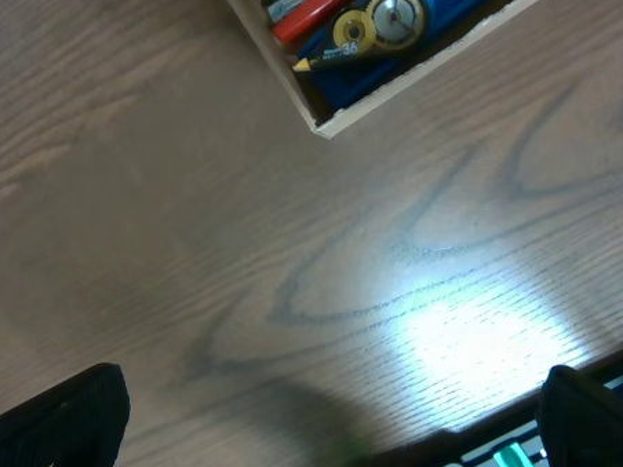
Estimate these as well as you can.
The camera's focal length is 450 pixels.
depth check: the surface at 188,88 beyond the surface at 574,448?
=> yes
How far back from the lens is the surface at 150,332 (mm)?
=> 403
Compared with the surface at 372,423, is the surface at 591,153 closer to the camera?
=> yes
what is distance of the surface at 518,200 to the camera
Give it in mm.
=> 339
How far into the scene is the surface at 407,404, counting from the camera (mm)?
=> 377
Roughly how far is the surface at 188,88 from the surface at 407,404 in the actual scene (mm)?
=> 319
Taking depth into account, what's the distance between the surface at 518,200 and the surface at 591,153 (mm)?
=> 63
